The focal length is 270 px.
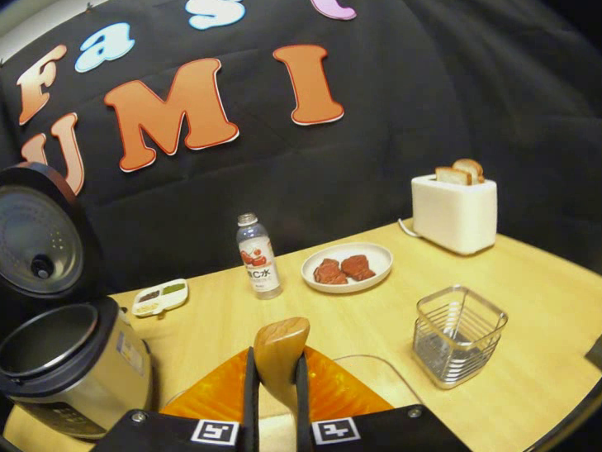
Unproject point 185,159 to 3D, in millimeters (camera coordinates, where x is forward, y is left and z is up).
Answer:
(656, 312, 211)

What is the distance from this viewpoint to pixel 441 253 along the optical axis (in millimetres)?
544

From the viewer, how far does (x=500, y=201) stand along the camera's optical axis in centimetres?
72.9

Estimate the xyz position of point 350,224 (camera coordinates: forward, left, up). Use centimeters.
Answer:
(81.4, -15.5, 0.6)

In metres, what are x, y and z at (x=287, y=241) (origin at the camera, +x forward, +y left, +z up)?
(0.789, 0.039, -0.053)

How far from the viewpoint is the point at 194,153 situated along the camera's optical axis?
658 mm

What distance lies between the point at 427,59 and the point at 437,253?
2.543 feet

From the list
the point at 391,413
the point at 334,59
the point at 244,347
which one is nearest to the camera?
the point at 391,413

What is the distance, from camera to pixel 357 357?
0.314 m

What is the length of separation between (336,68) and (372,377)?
0.844 meters

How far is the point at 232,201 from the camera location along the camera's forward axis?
0.720 metres

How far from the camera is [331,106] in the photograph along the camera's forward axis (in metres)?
0.699

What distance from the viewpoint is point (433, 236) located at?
571mm

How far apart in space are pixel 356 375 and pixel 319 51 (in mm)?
889

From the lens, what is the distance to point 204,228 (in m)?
0.722

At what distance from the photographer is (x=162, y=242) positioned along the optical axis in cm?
70.5

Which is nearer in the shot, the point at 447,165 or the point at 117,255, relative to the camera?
the point at 117,255

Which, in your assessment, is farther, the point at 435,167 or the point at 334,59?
the point at 435,167

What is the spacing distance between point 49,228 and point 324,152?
68.7 cm

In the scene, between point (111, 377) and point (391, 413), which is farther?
point (111, 377)

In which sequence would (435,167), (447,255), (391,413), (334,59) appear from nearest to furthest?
(391,413)
(447,255)
(334,59)
(435,167)

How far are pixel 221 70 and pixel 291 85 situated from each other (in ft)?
0.671

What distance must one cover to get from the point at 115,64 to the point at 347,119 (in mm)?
751
